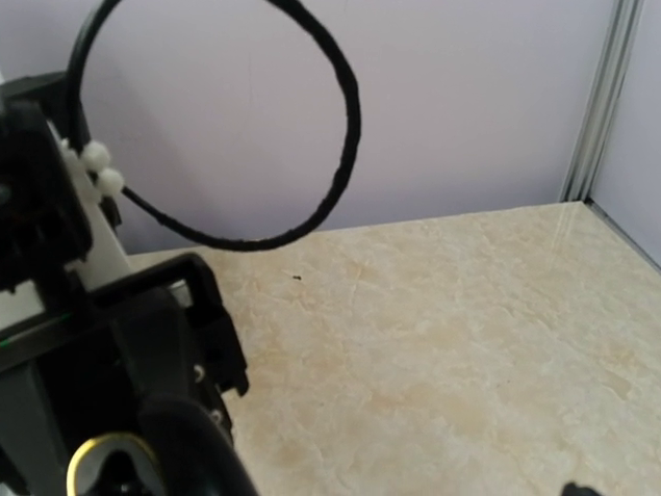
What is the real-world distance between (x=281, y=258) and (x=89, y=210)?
498 millimetres

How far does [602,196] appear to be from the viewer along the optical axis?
0.817 meters

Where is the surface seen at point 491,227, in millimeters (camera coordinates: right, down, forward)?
(228, -29, 733)

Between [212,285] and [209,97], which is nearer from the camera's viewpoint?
[212,285]

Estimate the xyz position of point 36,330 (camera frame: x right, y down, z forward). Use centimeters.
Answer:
(-9.4, 2.6, 15.6)

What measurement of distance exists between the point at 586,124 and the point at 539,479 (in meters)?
0.580

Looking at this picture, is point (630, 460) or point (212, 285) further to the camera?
point (630, 460)

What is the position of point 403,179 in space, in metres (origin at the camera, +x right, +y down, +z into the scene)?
(0.106, -0.099, 0.762)

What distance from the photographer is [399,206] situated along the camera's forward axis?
2.587ft

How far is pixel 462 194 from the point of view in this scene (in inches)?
31.88

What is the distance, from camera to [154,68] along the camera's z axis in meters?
0.572

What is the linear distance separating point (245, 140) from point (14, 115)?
1.854 ft

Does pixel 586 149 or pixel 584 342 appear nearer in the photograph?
pixel 584 342

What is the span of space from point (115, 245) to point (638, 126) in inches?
30.54

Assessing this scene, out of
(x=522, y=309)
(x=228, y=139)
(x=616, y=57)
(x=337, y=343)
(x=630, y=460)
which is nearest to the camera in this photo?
(x=630, y=460)

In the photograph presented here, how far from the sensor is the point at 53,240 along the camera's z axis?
0.419ft

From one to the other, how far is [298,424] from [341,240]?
289mm

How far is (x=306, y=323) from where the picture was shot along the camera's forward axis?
56.9 centimetres

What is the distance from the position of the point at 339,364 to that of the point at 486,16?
0.476 meters

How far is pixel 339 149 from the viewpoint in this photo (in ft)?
2.307

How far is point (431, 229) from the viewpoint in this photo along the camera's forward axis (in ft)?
2.376

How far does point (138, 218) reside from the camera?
0.678 metres

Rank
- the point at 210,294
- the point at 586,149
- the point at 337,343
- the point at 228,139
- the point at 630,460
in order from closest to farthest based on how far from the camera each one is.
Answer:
1. the point at 210,294
2. the point at 630,460
3. the point at 337,343
4. the point at 228,139
5. the point at 586,149
